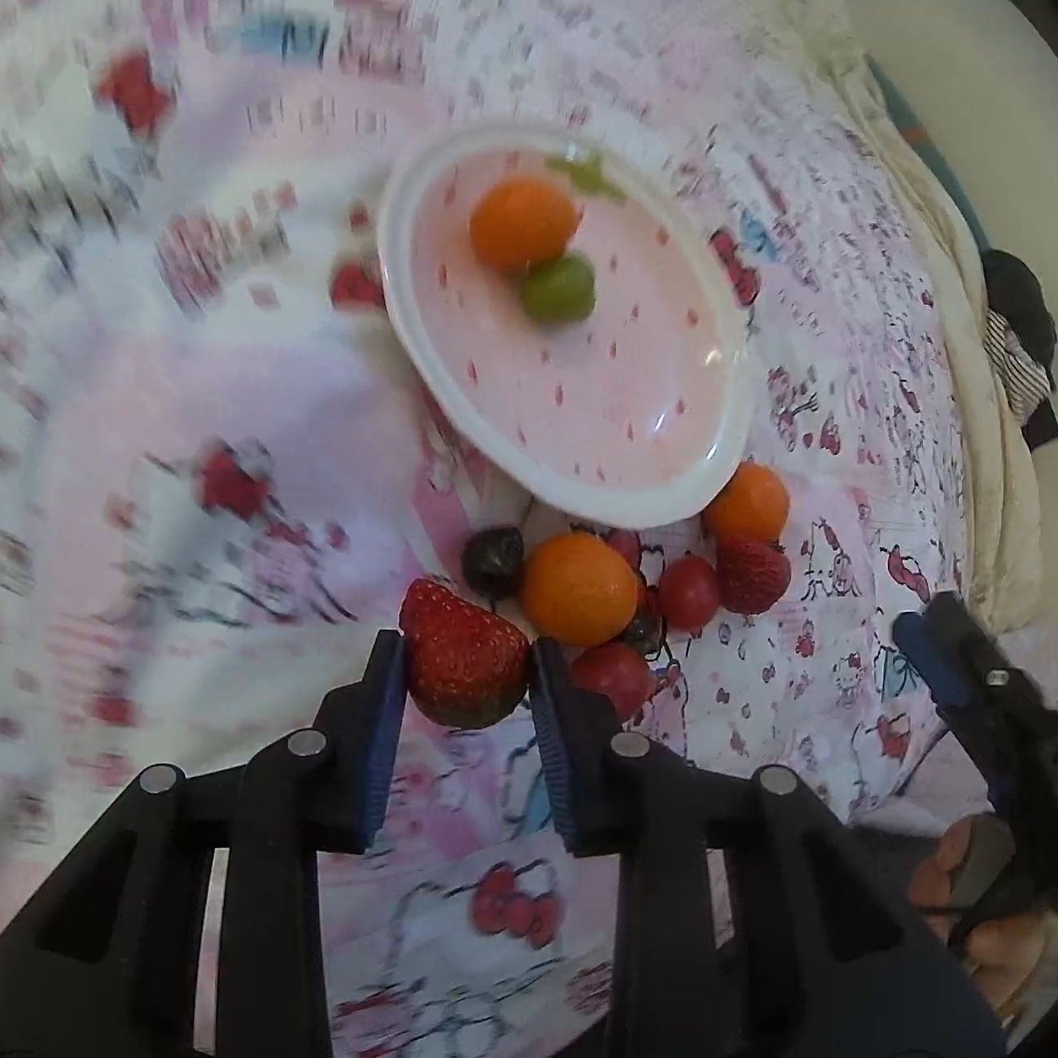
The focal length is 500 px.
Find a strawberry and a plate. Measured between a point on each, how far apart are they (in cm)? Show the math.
Strawberry: at (463, 664), depth ≈ 11.1 cm
Plate: at (612, 394), depth ≈ 21.7 cm
Offset across the image ≈ 11.3 cm
Depth offset = 21.7 − 11.1 = 10.6 cm
Distance = √(offset across the image² + depth offset²) = √(11.3² + 10.6²) = 15.5 cm
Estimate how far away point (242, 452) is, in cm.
13.2
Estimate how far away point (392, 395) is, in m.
0.159
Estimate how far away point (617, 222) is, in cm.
22.3
